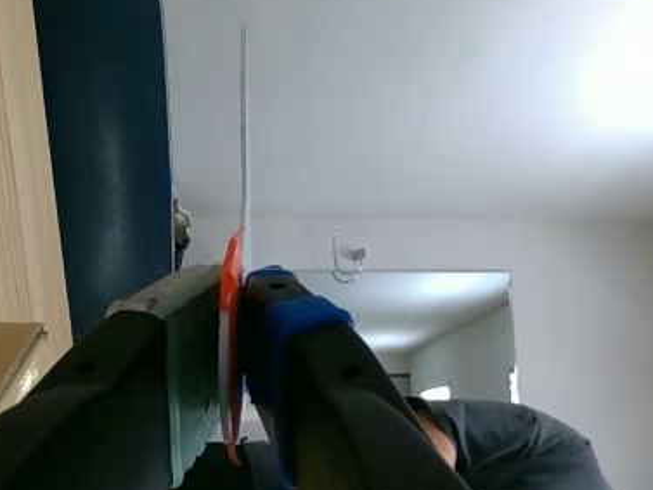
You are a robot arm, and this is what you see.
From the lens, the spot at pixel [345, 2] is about 1.53 m away.
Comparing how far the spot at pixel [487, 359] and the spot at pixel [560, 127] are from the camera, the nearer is the spot at pixel [560, 127].
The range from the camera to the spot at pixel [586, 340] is 2.70 m.
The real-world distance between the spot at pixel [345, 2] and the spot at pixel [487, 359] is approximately 1.83 m.
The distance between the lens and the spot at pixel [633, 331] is 2.71 m.
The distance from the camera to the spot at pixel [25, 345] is 0.19 m.
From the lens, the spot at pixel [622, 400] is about 2.65 m away.
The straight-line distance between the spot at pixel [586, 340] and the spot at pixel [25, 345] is 2.77 m.
